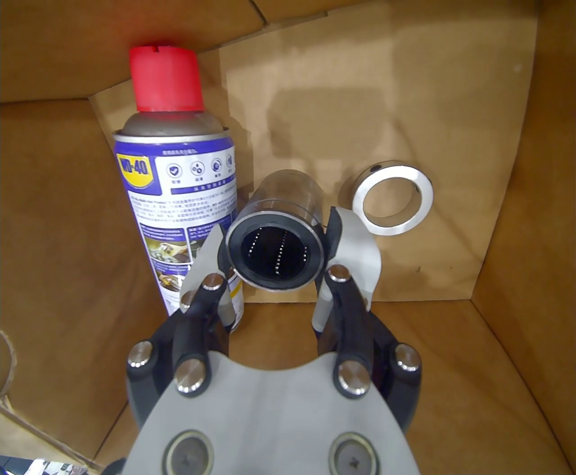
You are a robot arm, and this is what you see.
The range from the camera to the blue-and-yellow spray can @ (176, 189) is 10.7 centimeters.
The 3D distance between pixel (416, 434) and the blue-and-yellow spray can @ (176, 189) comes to 19.7 centimeters.
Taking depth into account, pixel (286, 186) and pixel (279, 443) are 10.3 centimeters apart.
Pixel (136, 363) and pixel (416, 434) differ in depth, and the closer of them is pixel (136, 363).
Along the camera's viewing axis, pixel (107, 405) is 14.9 centimeters out.
